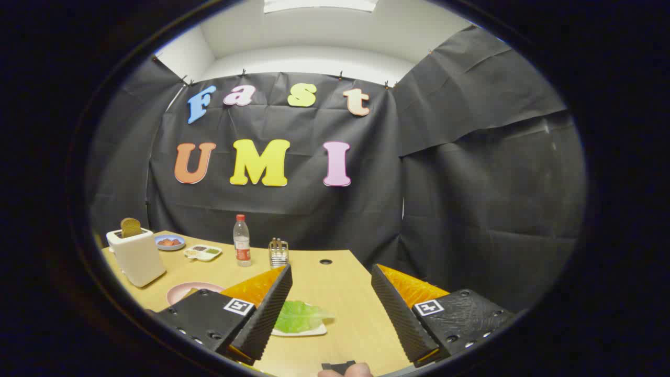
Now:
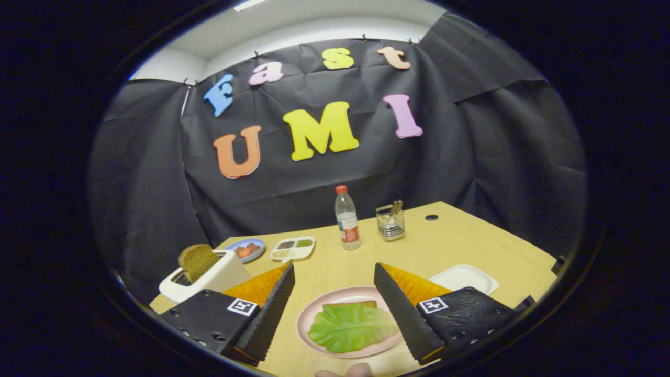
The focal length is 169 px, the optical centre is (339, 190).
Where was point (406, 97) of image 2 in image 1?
[346, 146]
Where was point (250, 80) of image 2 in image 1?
[225, 99]
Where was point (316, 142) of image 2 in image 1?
[252, 172]
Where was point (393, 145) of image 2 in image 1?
[318, 191]
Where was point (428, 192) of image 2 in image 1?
[344, 240]
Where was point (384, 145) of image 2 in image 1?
[310, 189]
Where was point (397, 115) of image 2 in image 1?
[330, 163]
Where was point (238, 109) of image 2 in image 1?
[206, 123]
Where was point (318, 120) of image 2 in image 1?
[260, 153]
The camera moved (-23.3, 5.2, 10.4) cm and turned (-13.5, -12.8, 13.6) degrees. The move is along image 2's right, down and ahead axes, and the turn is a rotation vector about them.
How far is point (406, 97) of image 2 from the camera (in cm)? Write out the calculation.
Match in image 1: (346, 146)
Lens distortion: too large to triangulate
Depth ≈ 79.1 cm
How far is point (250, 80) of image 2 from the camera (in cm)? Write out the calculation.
Match in image 1: (225, 99)
Lens distortion: too large to triangulate
Depth ≈ 72.6 cm
